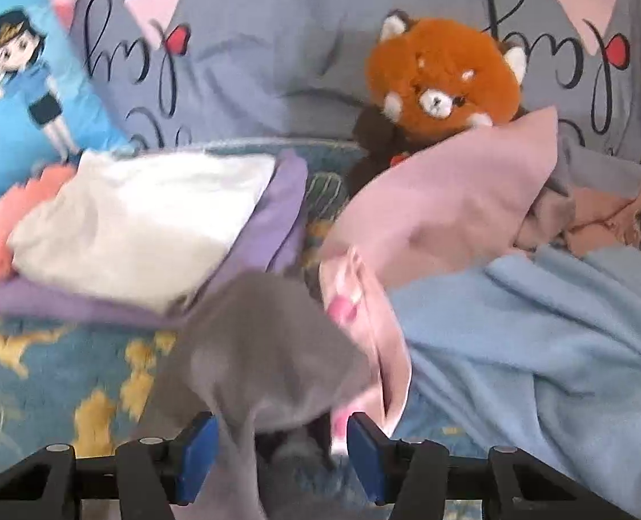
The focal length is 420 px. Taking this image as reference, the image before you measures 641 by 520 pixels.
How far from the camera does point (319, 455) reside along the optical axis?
21.4 cm

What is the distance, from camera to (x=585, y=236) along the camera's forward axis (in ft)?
1.308

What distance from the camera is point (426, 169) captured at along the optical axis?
1.182ft

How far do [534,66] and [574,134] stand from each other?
0.099m

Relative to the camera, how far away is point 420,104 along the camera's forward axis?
1.158 feet

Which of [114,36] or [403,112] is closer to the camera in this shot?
[403,112]

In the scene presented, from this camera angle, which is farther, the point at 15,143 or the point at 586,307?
the point at 15,143

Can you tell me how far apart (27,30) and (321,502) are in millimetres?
664

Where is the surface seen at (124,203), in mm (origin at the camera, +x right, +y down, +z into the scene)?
(-170, -54, 344)

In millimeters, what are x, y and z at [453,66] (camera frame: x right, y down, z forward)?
(116, -170, 328)

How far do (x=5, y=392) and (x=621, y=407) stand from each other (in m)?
0.429

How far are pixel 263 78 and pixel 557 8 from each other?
15.80 inches

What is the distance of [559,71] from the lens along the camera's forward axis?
0.441 metres

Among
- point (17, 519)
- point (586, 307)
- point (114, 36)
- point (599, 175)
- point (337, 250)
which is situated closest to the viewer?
point (17, 519)

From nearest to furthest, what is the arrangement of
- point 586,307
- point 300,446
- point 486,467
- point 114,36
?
point 486,467 < point 300,446 < point 586,307 < point 114,36

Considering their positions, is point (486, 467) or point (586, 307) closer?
point (486, 467)

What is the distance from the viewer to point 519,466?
0.249ft

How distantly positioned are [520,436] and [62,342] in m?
0.337

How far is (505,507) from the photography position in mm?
60

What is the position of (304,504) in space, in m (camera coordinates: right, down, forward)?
(-0.007, 0.126, 0.193)

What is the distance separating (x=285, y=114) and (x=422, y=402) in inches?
16.20

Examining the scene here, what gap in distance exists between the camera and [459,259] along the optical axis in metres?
0.333

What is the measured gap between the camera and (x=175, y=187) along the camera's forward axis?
36.8 centimetres
